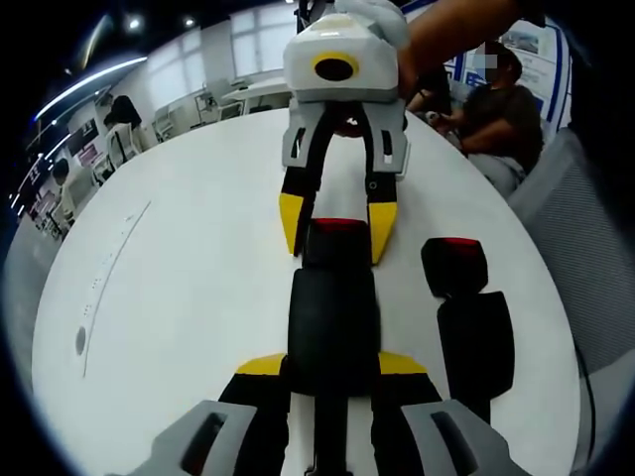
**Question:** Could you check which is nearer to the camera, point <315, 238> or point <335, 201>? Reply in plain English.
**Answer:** It looks like point <315, 238> is nearer.

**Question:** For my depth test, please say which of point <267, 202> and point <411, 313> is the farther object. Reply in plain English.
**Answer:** Probably point <267, 202>.

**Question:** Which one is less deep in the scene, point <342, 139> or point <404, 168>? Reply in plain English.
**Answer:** Pretty sure it's point <404, 168>.

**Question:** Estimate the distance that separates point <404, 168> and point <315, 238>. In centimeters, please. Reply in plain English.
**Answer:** About 8.5 cm apart.

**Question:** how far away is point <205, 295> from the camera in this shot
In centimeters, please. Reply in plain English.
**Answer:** I'd estimate 15.1 cm.

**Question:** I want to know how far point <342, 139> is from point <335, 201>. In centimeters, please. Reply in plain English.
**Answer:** Best guess: 17.8 cm.

